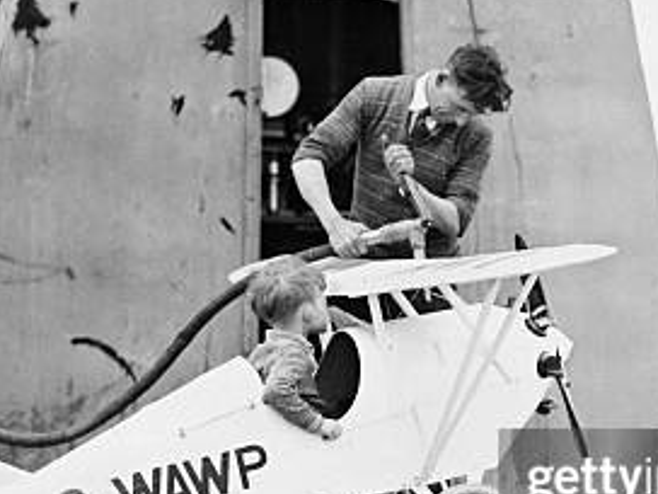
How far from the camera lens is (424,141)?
458 cm

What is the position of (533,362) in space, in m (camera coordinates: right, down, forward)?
(0.60, 0.34, 4.37)

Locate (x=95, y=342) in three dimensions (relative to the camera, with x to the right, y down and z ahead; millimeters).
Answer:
(-886, 364, 5688)

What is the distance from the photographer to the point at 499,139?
599 centimetres

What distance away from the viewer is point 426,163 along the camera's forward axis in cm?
459

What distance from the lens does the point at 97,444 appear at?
3985 mm

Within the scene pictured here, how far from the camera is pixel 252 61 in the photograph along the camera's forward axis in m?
5.94

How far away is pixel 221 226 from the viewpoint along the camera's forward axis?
581 cm

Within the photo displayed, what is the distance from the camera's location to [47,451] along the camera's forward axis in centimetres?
563

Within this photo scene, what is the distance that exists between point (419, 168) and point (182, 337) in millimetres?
914

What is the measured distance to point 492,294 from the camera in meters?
4.16

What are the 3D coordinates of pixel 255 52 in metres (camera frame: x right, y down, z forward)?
(-0.29, -0.76, 5.94)

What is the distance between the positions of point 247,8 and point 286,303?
2.11m

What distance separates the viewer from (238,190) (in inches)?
230
